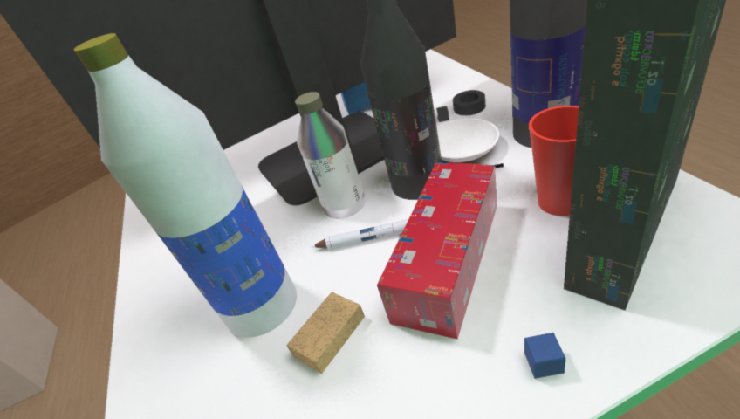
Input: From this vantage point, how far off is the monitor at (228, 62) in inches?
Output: Roughly 22.3 inches.
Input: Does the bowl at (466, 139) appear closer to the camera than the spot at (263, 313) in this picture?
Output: nope
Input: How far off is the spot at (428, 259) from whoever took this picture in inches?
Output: Depth: 16.2 inches.
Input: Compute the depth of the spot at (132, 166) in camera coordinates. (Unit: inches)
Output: Depth: 12.9 inches.
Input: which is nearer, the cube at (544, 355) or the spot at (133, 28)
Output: I'd say the cube at (544, 355).
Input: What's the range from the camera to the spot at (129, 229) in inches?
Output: I'd say 27.4 inches.
